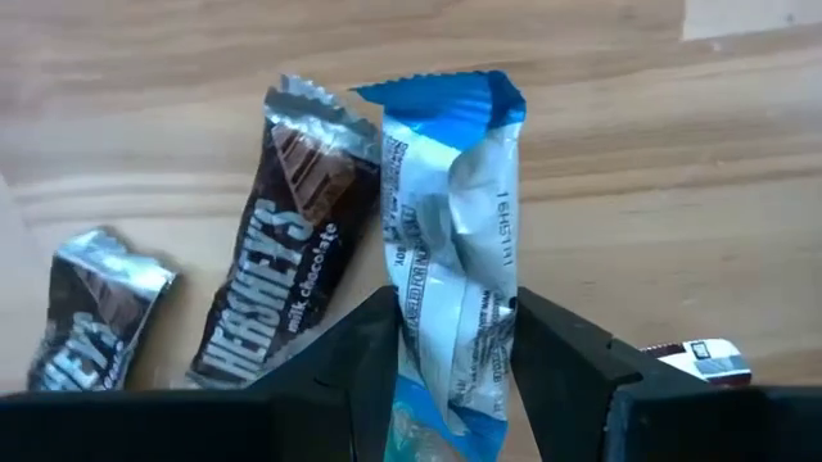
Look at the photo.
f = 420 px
Input: What's the depth to the blue-and-white candy bar at [450, 218] (mm)? A rough figure will do.
Output: 84 millimeters
Input: How far must I translate sideways so my jaws align with the blue-and-white candy bar at [450, 218] (mm)? A rough figure will do.
Output: left: 4 millimeters
Input: Give the distance from the end effector fingertips to the blue crimp at [443, 95]. Give it in mm. A rough figure will do.
Output: 54 millimeters
